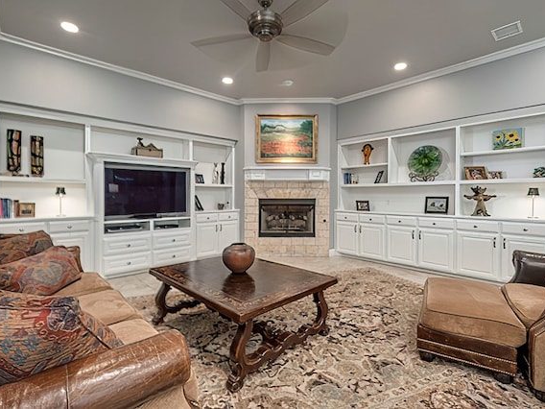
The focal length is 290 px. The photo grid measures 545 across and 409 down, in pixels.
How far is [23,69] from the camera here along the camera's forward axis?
358cm

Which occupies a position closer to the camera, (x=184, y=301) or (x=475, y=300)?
(x=475, y=300)

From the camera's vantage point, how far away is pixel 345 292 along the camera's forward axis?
11.3ft

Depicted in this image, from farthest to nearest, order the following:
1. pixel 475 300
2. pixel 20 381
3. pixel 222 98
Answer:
pixel 222 98
pixel 475 300
pixel 20 381

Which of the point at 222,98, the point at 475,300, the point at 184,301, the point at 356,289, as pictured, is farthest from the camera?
the point at 222,98

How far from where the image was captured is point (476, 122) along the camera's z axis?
13.0 ft

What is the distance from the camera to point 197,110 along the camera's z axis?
5.13 m

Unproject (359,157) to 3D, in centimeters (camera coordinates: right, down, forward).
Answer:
(168, -90, 562)

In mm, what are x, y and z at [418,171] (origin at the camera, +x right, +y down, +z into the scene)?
(2350, -532, 4645)

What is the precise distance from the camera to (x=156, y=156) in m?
4.73

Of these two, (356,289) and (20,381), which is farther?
(356,289)

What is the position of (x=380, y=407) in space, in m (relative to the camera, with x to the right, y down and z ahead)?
(0.59, 1.11, 1.59)

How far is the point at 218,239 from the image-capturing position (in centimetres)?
536

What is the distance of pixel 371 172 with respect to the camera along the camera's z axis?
5.43 metres

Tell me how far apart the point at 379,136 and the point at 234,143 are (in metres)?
2.67

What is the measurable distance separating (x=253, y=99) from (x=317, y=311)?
4.14 metres

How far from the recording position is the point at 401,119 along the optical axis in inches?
186

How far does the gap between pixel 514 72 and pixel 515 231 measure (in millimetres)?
2007

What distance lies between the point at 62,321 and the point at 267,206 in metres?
4.90

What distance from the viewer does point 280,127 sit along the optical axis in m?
5.48

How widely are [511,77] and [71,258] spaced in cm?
521

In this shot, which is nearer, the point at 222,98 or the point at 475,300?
the point at 475,300

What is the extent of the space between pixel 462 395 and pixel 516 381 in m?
0.42
